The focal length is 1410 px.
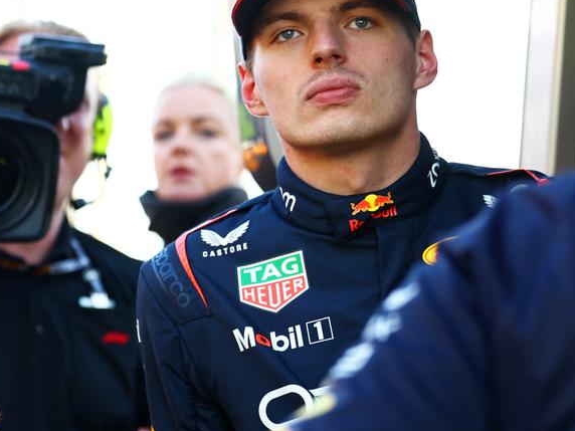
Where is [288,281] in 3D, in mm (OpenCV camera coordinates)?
(1, 106, 2256)

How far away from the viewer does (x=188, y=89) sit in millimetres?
3721

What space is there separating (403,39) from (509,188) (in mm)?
305

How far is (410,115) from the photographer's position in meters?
2.36

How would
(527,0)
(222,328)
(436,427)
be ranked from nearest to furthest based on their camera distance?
(436,427)
(222,328)
(527,0)

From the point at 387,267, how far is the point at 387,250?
32 millimetres

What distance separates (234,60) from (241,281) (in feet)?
4.80

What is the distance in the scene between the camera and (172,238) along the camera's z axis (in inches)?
139

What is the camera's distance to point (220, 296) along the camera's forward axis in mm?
2254

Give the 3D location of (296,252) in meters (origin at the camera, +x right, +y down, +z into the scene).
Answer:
(0.01, 0.06, 2.28)

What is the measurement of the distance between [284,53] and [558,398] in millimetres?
1408

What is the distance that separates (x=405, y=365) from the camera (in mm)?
1060

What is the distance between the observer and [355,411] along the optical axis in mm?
1046

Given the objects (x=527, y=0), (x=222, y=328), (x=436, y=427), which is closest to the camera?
(x=436, y=427)

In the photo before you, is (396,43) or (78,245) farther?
(78,245)

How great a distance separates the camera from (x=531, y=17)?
120 inches

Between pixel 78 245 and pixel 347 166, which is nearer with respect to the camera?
pixel 347 166

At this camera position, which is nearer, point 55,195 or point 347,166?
point 347,166

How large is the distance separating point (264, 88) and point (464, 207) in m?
0.39

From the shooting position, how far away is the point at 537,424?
1.05 m

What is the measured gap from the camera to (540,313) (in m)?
1.04

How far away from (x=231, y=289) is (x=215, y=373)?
145 mm

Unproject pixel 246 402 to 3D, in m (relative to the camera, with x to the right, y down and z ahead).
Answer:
(-0.06, 0.29, 2.16)
